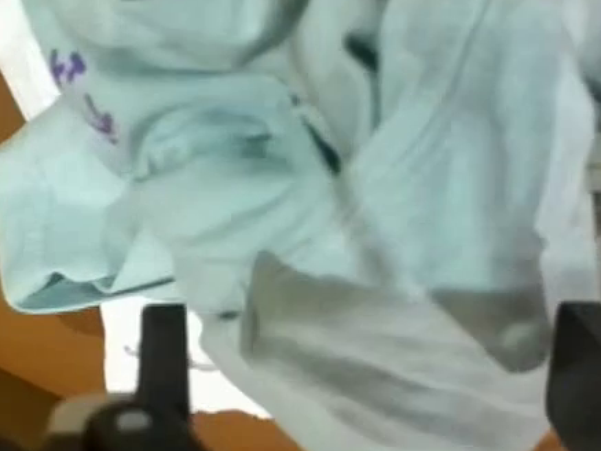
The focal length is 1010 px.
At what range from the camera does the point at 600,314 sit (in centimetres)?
16.3

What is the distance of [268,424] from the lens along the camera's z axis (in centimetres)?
55.7

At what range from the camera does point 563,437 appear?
167 mm

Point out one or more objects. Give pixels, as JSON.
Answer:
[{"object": "crumpled blue-green garment", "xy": [271, 109]}]

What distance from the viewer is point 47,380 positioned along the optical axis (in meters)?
0.589

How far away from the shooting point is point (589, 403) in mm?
156
